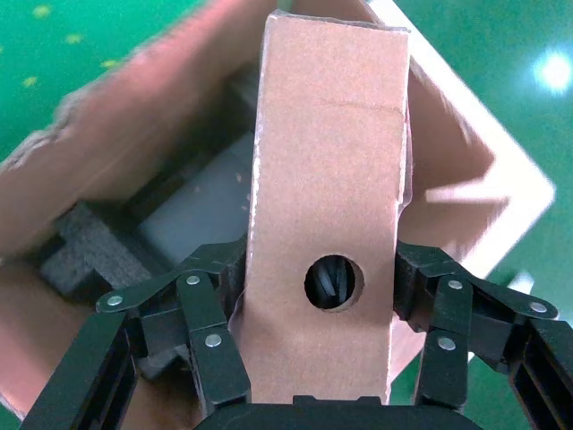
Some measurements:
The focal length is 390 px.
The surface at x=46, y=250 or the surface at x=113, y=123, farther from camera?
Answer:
The surface at x=46, y=250 is more distant.
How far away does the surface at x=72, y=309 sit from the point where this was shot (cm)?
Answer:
The depth is 44.2 centimetres.
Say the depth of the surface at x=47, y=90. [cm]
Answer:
The depth is 47.4 centimetres.
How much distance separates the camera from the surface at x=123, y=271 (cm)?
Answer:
Estimated at 43.8 centimetres.
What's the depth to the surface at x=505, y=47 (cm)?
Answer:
About 54.8 centimetres from the camera.
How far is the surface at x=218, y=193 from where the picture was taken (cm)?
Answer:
The depth is 57.1 centimetres.
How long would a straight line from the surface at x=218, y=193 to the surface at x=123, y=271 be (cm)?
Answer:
Close to 18.4 centimetres.
